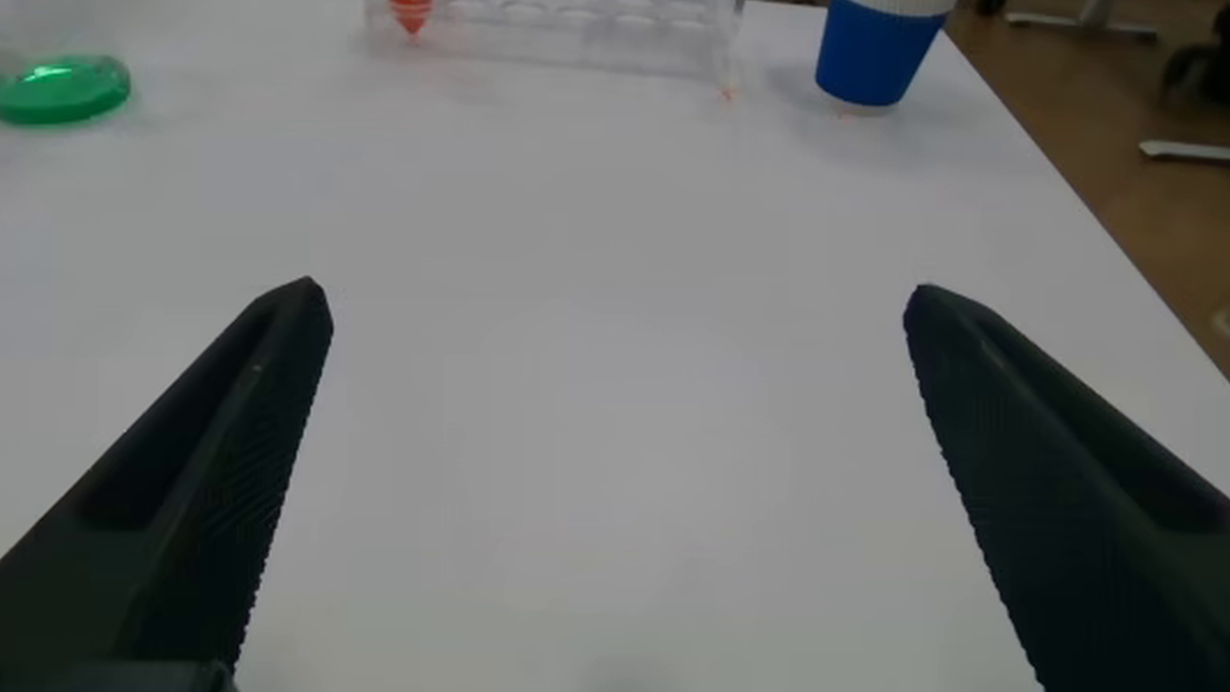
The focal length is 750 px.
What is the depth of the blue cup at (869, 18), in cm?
43.8
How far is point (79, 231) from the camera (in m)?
0.339
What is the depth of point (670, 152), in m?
0.431
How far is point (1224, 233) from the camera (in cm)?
175.3
